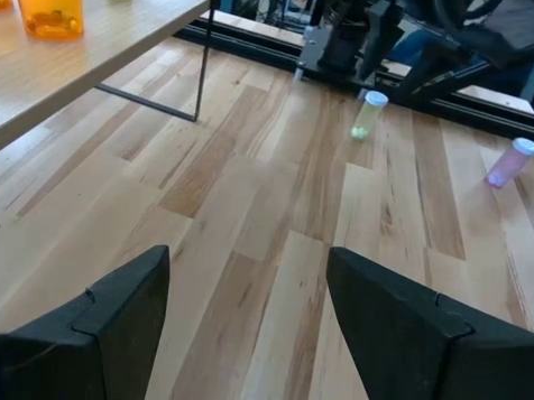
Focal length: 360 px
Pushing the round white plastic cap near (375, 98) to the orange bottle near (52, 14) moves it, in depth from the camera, closer
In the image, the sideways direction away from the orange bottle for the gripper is right.
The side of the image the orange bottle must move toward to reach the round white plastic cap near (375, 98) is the right.
